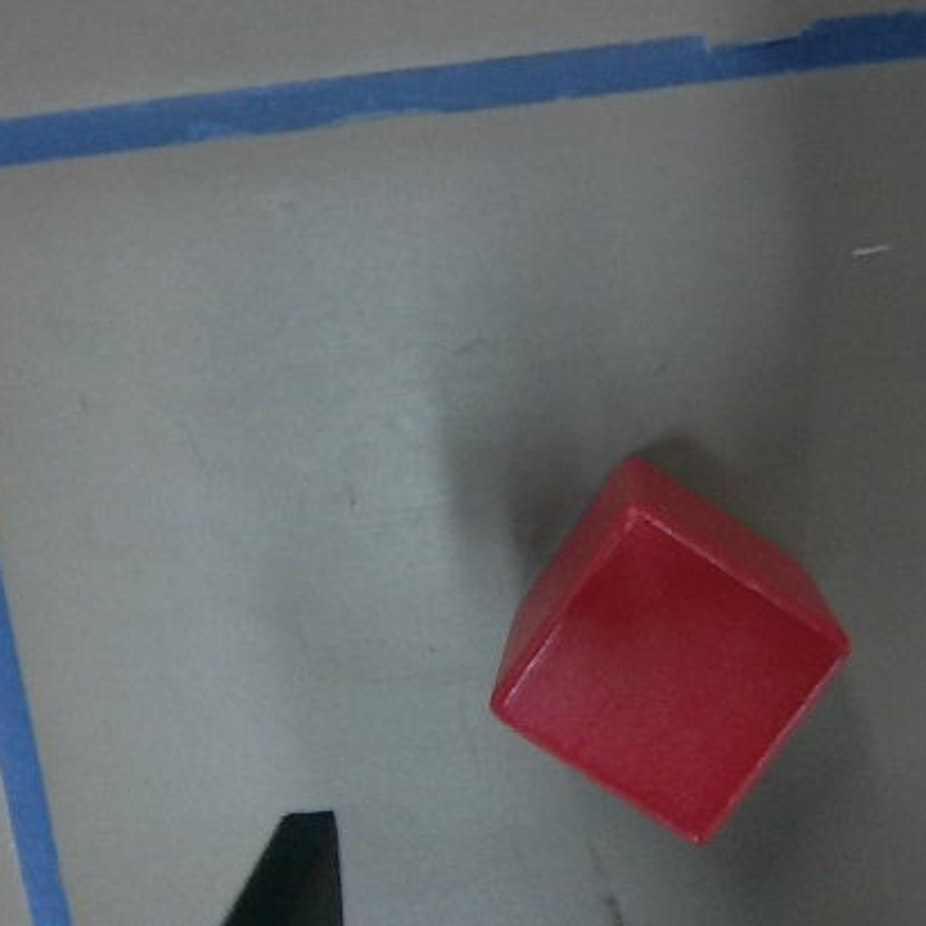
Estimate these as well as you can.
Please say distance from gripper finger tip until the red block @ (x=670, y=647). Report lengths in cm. Approximately 4 centimetres.
